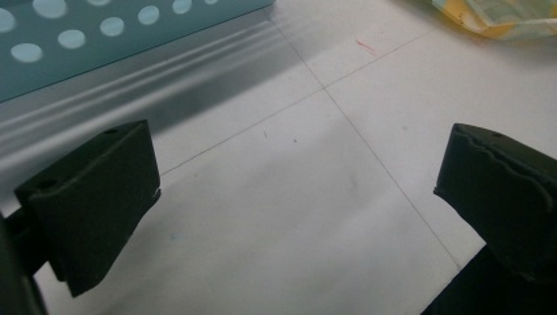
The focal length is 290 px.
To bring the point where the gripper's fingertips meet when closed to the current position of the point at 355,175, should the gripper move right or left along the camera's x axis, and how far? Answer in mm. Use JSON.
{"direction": "right", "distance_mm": 32}

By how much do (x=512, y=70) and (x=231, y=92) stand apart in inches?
7.29

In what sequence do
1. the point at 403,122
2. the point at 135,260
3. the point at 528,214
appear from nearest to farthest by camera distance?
the point at 528,214, the point at 135,260, the point at 403,122

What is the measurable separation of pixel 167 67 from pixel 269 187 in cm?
7.5

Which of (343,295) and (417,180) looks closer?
(343,295)

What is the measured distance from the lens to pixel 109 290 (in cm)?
10.1

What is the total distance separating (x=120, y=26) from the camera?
11.4cm

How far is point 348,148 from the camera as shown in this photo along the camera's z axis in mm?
141

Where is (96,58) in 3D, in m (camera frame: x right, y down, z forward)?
(-0.078, -0.043, 0.121)

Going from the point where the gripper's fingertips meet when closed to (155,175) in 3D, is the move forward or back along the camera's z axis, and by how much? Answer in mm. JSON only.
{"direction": "back", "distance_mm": 23}

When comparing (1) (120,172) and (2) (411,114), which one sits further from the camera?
(2) (411,114)

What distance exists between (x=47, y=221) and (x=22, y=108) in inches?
3.74

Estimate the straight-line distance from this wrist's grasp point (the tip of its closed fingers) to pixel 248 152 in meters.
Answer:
0.029

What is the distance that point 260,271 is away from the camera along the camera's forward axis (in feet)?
0.373

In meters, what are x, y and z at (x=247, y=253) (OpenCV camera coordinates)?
(-0.012, 0.039, 0.115)

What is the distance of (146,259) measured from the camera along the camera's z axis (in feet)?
0.351

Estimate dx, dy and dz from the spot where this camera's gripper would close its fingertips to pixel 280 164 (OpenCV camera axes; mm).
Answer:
(-4, 8, 23)

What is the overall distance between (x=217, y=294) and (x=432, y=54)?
0.589 feet

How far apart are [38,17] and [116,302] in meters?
0.100

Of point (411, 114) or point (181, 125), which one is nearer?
point (181, 125)

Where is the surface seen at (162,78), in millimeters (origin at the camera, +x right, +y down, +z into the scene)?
(-55, -37, 134)

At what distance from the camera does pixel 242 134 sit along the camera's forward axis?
0.434 ft

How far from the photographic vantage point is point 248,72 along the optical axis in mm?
144

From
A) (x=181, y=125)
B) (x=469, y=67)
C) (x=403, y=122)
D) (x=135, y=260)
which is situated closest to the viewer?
(x=135, y=260)

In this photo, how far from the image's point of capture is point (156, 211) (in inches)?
4.47

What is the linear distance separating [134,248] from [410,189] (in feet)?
0.411

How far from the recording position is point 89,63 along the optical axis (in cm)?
12.2
